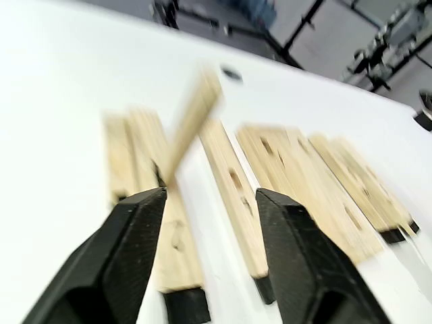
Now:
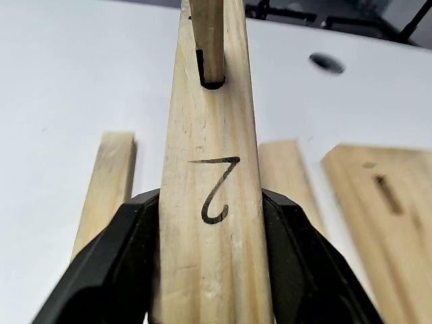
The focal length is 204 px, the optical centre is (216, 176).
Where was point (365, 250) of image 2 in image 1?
[259, 175]
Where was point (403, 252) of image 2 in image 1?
[274, 172]
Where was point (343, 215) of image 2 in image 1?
[248, 161]
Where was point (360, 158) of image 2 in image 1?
[254, 130]
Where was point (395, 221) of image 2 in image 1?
[271, 159]
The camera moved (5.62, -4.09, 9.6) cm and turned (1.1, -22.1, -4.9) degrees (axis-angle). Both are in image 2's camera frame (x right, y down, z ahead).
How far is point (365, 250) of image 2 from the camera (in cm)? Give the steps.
In image 1: (259, 175)
Lens distortion: small
Without the rotation = (259, 175) rotated by (-1.1, 22.1, 4.9) degrees = (353, 187)
Disparity in y = 187 − 250 = -63 px
Pixels from centre = 187 − 176 = 11 px
Depth = (focal length × move down − pixels from centre × move ahead) ÷ disparity = (204 × (-4.09) − 11 × 9.6) ÷ (-63) = (-834.36 − 105.6) ÷ (-63) = -939.96 ÷ (-63) = 14.9 cm
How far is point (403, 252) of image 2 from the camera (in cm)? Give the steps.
In image 1: (274, 172)
Lens distortion: small
Without the rotation = (274, 172) rotated by (-1.1, 22.1, 4.9) degrees = (375, 185)
Disparity in y = 185 − 252 = -67 px
Pixels from centre = 185 − 176 = 9 px
Depth = (focal length × move down − pixels from centre × move ahead) ÷ disparity = (204 × (-4.09) − 9 × 9.6) ÷ (-67) = (-834.36 − 86.4) ÷ (-67) = -920.76 ÷ (-67) = 13.7 cm
